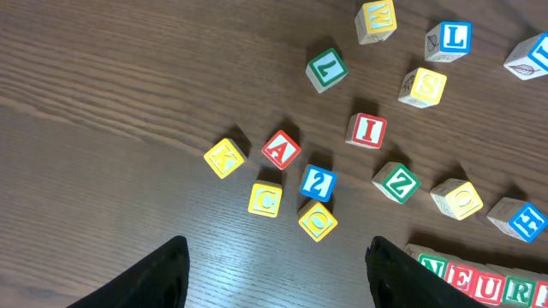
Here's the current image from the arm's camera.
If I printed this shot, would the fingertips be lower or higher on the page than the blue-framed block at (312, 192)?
Lower.
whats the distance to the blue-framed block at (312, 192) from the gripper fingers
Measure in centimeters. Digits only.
18.5
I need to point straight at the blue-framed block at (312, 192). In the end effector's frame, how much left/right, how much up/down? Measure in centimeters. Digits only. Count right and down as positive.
[3.7, 8.4]
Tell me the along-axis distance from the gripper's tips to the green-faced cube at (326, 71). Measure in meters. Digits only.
0.211
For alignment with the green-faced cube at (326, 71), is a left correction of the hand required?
Nope.
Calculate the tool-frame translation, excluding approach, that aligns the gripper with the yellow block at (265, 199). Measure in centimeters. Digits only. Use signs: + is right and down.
[-0.9, 9.0]
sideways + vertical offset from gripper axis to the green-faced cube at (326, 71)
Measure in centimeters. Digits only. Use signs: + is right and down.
[5.0, -2.5]
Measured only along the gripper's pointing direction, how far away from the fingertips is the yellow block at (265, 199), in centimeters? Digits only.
15.8
